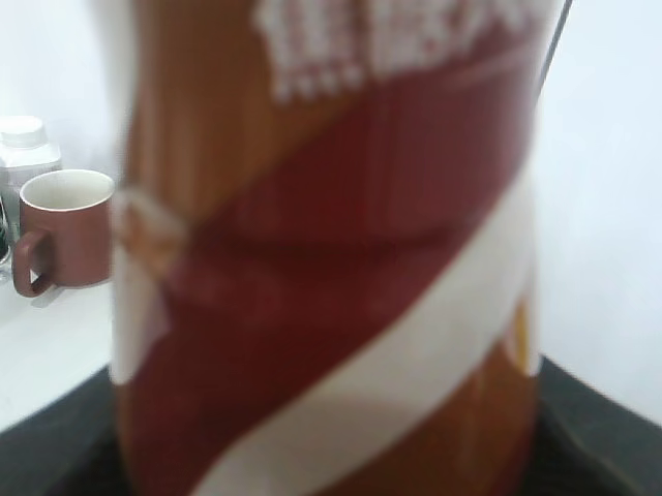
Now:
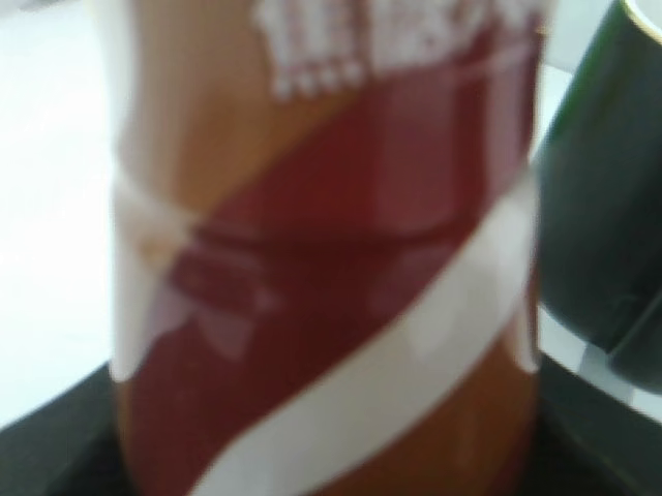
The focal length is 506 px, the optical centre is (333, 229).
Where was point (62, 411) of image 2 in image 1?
on the gripper
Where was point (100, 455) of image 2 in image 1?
on the gripper
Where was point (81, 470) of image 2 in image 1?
on the gripper
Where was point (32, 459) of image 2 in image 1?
on the gripper
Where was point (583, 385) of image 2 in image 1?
on the gripper
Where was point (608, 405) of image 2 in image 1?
on the gripper
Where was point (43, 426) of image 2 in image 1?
on the gripper
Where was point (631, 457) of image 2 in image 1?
on the gripper
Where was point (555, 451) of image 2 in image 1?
on the gripper
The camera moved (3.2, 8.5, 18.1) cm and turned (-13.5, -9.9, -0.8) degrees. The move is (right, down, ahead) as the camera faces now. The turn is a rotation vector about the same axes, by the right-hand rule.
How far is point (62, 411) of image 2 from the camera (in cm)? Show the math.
Same point in image 1: it moves with the camera, so can't triangulate
Depth by eye ≈ 7.4 cm
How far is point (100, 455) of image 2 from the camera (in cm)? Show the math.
Same point in image 1: it moves with the camera, so can't triangulate
Depth by eye ≈ 6.5 cm
